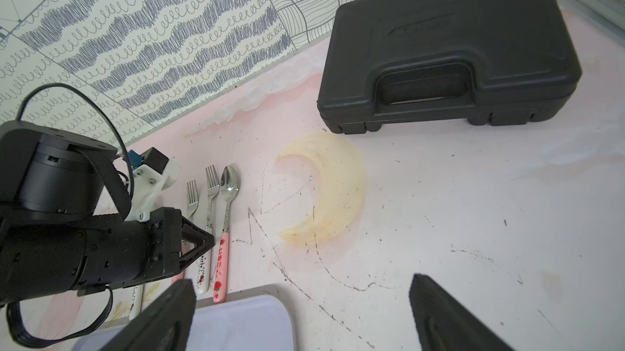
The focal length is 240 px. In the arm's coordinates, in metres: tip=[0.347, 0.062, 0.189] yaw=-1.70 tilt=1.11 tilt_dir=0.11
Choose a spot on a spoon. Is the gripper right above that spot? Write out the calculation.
Spoon: pixel (230, 176)
Spot straight below the gripper: (377, 312)
Error right in the image ~ -0.196 m
Error up in the image ~ 0.173 m
Image right, in the arm's axes = (cos(yaw), sin(yaw)) = (cos(-1.70), sin(-1.70)) = (-0.129, -0.992)
Image up, in the arm's axes = (-sin(yaw), cos(yaw)) = (0.992, -0.129)
Move = error right * image right + error up * image up = -0.196 * (-0.129, -0.992) + 0.173 * (0.992, -0.129) = (0.197, 0.172) m
New position = tip + move = (0.347, 0.062) + (0.197, 0.172) = (0.544, 0.234) m
Length of the move = sqrt(0.197**2 + 0.172**2) = 0.262 m
Lined up (within 0.02 m)? 0.262 >= 0.02, so no
